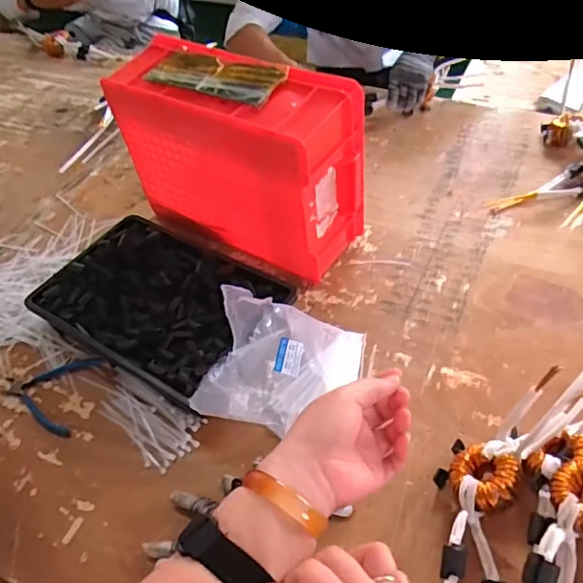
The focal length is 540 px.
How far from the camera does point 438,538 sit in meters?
0.626

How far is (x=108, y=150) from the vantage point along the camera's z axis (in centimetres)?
121.7

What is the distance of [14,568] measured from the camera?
64.3 cm

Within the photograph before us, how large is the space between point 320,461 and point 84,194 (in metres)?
0.933

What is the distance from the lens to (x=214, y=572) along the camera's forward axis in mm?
304

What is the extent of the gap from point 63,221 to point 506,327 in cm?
83.7

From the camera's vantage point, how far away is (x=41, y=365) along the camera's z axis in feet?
2.739

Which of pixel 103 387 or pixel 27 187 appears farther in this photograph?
pixel 27 187

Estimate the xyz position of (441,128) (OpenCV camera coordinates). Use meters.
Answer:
(0.331, -0.361, 1.186)

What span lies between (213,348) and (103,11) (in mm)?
1375

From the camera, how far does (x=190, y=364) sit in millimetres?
771

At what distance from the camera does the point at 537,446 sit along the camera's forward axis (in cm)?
64.1

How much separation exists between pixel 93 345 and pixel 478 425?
1.887 feet

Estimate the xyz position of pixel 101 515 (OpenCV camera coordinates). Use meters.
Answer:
(-0.240, 0.284, 0.679)

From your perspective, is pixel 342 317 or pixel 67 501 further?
pixel 342 317

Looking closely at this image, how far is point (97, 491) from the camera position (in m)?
0.700

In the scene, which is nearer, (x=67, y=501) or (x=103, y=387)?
(x=67, y=501)

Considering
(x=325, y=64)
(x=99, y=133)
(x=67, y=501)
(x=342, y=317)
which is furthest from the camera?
(x=325, y=64)

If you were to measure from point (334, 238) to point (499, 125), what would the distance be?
0.547m

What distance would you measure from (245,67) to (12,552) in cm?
72.3

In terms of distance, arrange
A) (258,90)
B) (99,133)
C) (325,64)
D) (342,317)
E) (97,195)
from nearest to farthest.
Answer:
(258,90) < (342,317) < (97,195) < (99,133) < (325,64)

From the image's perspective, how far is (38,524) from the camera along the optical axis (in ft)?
2.213

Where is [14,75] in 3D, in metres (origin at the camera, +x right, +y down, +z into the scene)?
(-0.788, -0.617, 1.526)
